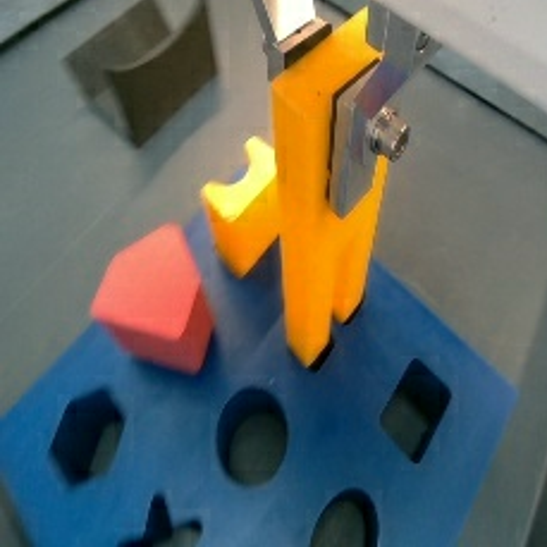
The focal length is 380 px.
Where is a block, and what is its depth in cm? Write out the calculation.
Position in the image: (151, 297)
Endpoints: (105, 274), (209, 308)
Apparent span = √((209 − 105)² + (308 − 274)²) = 109 px
Real span ≈ 5.8 cm
Distance from the camera = focal length × real span / apparent span = 380 × 5.8 / 109 = 20.2 cm
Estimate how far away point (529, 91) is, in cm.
6.6
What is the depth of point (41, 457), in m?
0.212
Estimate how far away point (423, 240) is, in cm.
33.3
